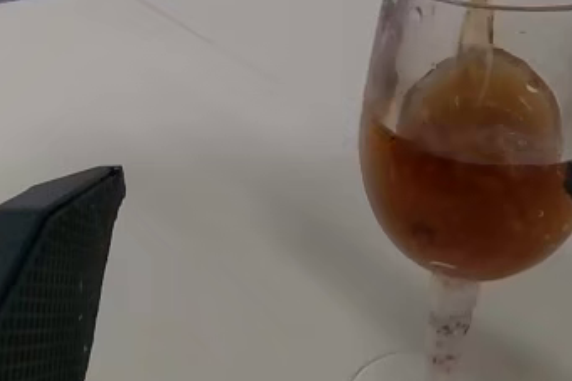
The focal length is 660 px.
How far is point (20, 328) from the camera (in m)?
0.07
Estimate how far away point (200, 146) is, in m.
0.43
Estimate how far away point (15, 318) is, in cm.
6.5
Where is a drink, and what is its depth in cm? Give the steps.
Position in the image: (465, 183)
Edge pixels: (366, 184), (560, 152)
Span in pixels = √((560 − 366)² + (184 − 152)²) = 197 px
Physical span ≈ 5.5 cm
Distance = focal length × physical span ÷ span in pixels = 660 × 5.5 ÷ 197 = 18.4 cm
